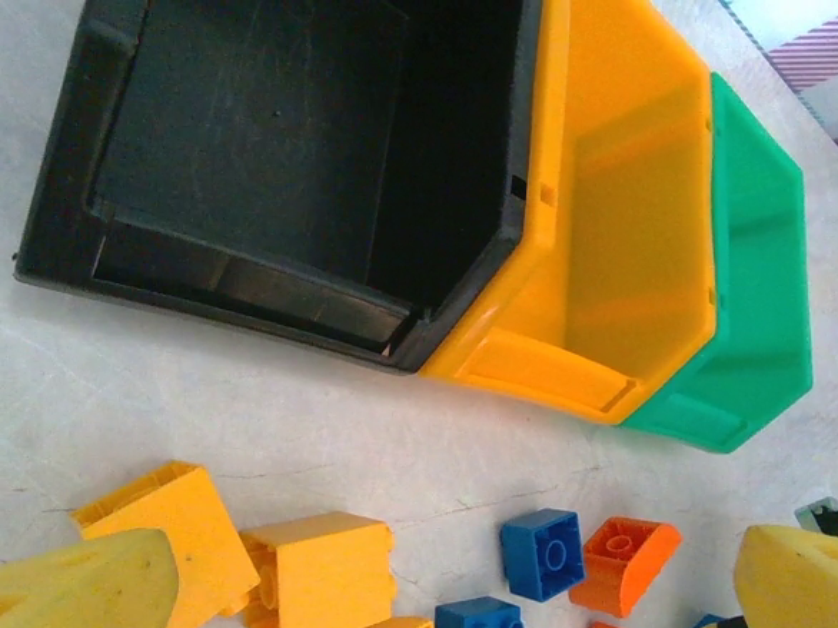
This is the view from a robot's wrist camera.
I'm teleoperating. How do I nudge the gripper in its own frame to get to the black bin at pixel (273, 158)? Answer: left by 2.6 inches, then up by 1.7 inches, then forward by 5.9 inches
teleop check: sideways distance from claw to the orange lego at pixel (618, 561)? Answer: right by 3.2 inches
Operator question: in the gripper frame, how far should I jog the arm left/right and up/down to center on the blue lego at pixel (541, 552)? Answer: right by 1.6 inches, then down by 4.7 inches
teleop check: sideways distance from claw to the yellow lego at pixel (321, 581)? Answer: left by 1.6 inches
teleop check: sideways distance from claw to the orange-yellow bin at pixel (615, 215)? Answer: right by 3.4 inches
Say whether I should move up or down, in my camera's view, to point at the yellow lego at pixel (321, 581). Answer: down
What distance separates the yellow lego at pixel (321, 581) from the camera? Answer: 6.7 inches
